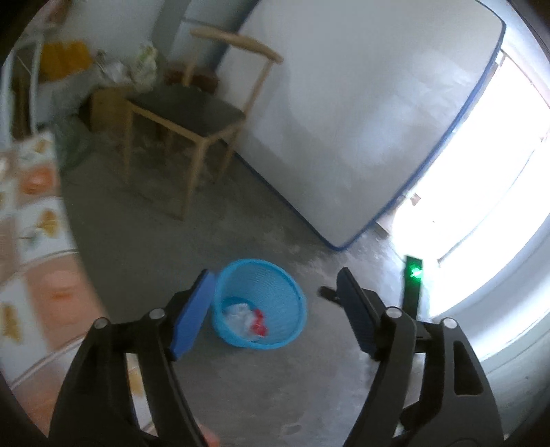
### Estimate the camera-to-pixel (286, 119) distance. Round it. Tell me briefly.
It's about 41 inches away.

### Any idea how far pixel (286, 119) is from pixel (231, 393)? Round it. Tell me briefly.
~48 inches

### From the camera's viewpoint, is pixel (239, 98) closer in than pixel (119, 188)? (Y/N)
N

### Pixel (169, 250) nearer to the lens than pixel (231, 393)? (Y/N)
N

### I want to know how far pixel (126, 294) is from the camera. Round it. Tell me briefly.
Estimated at 20 inches.

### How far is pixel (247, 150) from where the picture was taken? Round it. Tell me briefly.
Pixel (247, 150) sits about 49 inches away.

